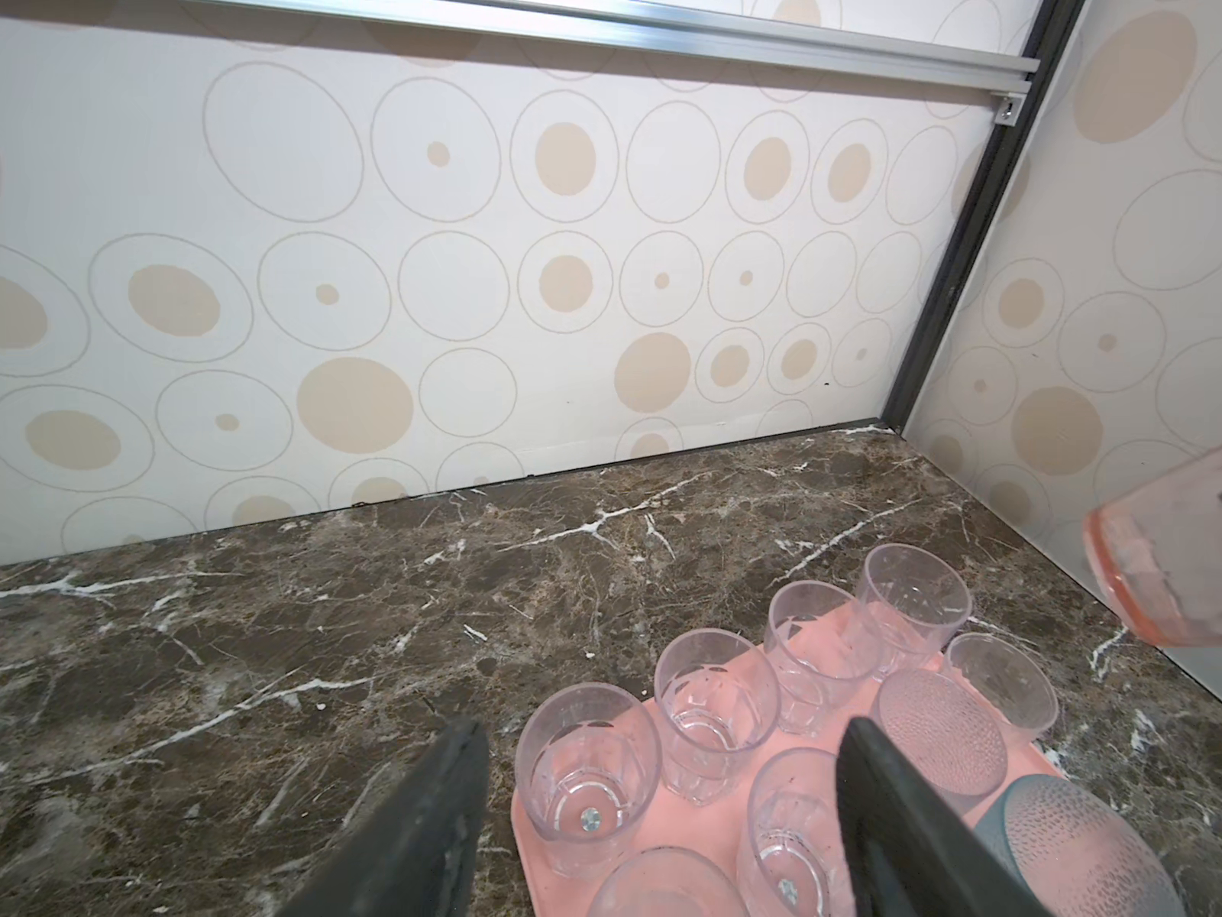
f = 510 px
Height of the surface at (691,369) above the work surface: 3.7 inches
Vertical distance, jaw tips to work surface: 11.9 inches
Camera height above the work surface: 15.6 inches
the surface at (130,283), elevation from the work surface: 8.7 inches
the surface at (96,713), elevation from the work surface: 0.0 inches
